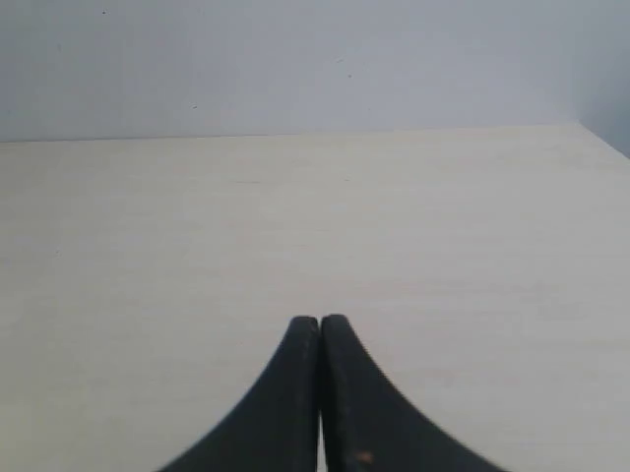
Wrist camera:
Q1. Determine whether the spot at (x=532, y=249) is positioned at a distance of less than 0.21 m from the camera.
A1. no

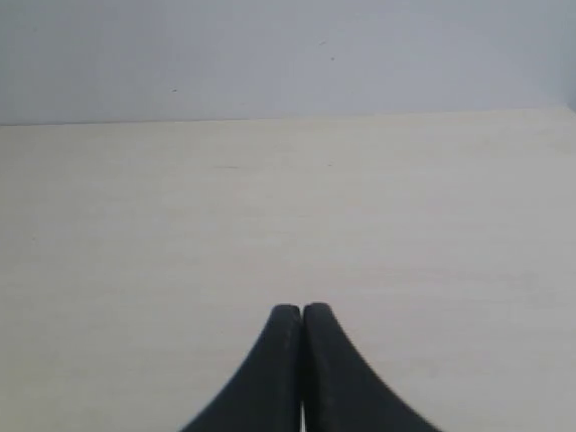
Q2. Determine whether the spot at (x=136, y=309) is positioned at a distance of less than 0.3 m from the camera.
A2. no

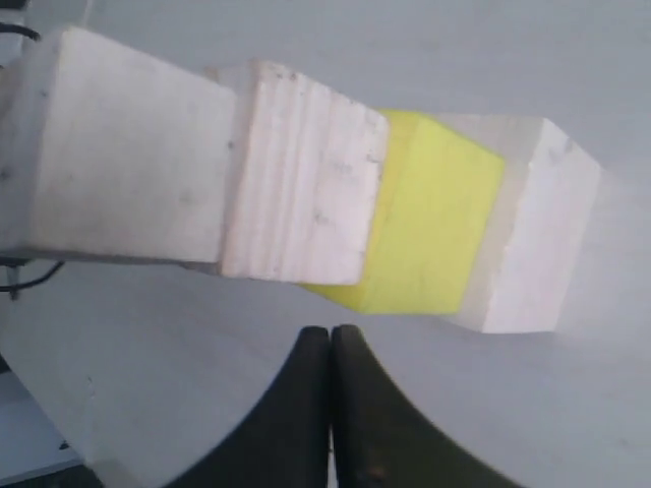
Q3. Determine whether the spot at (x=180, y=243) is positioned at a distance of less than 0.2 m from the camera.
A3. yes

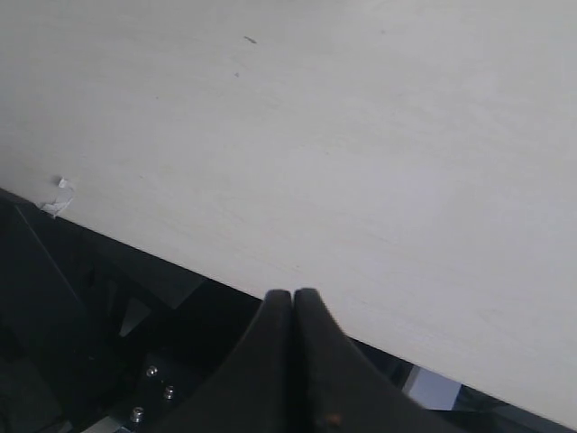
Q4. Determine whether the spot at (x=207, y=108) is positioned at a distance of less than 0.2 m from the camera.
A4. no

